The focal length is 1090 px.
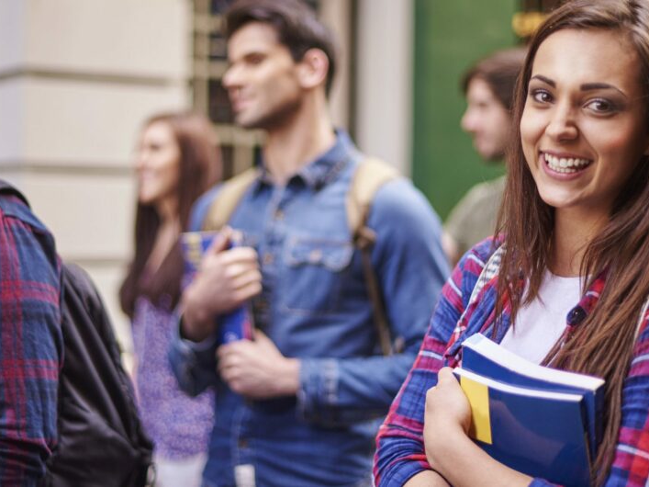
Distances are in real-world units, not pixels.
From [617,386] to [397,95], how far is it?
5603 millimetres

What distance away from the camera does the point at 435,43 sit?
7.25 meters

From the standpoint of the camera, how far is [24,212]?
7.19ft

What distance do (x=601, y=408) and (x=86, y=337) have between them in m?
1.16

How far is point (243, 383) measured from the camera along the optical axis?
3.07 m

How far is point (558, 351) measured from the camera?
1.75m

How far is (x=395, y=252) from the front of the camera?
3.09 m

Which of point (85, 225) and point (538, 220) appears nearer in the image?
point (538, 220)

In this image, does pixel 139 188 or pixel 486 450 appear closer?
pixel 486 450

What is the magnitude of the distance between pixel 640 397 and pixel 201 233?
1.91 meters

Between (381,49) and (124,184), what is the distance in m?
1.96

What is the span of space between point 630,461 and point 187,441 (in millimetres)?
2879

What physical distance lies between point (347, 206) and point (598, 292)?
152 centimetres

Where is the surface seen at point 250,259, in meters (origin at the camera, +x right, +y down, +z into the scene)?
(-0.21, 0.05, 3.14)

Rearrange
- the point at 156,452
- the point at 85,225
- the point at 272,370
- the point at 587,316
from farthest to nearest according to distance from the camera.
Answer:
the point at 85,225, the point at 156,452, the point at 272,370, the point at 587,316

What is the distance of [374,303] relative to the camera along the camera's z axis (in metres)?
3.14

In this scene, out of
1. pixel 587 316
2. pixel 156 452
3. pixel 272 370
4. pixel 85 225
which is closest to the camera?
pixel 587 316

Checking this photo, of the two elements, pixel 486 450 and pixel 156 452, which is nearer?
pixel 486 450

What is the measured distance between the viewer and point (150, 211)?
509 cm

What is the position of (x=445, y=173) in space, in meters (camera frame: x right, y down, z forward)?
(0.81, -0.47, 7.29)

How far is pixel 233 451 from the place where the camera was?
10.4 feet

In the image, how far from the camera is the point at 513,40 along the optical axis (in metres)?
7.51

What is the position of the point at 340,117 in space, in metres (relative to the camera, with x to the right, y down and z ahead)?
(0.10, -0.83, 7.19)
